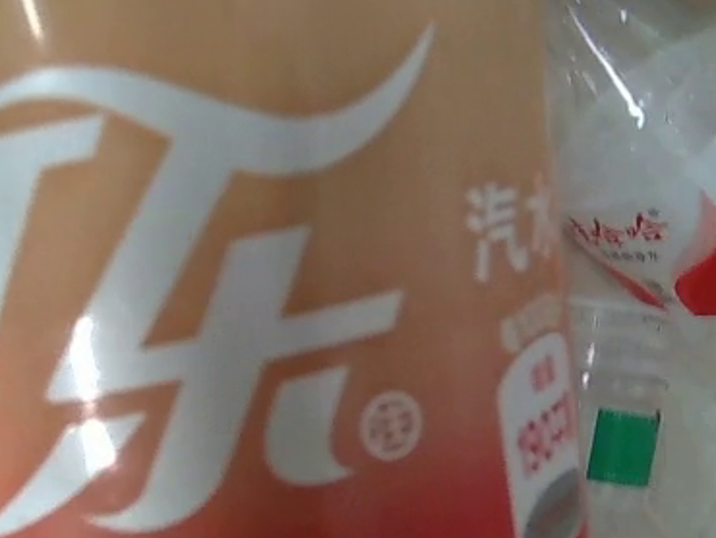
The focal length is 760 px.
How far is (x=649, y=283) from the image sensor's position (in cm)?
20.7

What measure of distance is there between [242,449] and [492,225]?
2.3cm

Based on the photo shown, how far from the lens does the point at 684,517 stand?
0.27 m

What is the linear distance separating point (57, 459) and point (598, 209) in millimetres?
178

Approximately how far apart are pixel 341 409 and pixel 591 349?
169 millimetres

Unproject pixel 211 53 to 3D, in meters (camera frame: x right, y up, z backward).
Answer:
(-0.008, 0.012, -0.043)

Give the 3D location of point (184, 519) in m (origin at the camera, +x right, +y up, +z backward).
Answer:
(-0.010, -0.015, -0.043)

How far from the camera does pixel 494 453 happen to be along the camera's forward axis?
53 millimetres

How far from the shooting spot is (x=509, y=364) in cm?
5.5

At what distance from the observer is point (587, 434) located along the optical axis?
0.20m

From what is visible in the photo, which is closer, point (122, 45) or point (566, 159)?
point (122, 45)

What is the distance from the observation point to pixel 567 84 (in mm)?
193

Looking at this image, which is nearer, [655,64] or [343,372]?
[343,372]

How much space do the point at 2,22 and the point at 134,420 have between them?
23 millimetres

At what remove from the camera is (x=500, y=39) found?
0.06m

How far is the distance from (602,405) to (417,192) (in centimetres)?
16.5

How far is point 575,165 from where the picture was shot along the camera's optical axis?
20.0cm

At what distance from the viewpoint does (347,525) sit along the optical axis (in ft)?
0.15

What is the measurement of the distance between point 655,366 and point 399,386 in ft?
0.57

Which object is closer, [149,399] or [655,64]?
[149,399]

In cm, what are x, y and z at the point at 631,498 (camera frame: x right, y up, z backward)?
(7.1, -6.0, -20.1)
